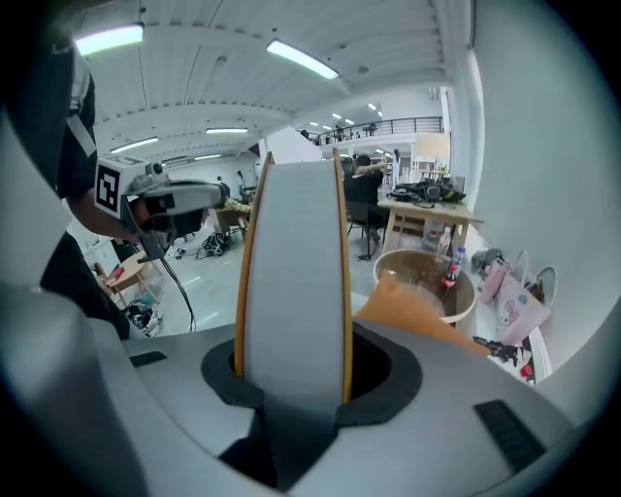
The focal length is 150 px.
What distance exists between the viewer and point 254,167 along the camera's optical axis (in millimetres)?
5933

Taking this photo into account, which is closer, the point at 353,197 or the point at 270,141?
the point at 353,197

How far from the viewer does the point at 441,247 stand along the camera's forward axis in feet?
2.479

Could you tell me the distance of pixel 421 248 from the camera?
5.821ft

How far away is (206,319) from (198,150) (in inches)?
268.12

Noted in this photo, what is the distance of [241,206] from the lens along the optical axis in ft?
6.247

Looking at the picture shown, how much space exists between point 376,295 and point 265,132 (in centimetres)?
573.8

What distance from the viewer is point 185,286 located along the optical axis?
1459 mm

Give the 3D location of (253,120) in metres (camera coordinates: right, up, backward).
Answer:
(-1.688, 3.579, -3.369)

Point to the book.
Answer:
(297, 261)

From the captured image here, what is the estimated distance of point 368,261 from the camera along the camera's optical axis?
1661mm

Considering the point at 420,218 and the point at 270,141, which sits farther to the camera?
the point at 270,141

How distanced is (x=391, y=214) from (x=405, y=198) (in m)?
0.182

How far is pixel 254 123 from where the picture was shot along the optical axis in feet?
11.744

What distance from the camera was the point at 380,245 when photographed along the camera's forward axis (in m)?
1.971

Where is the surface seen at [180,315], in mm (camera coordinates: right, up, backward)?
(-1256, -679, -1061)

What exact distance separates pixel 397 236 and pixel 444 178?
67.02 inches

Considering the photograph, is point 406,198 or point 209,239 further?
point 209,239
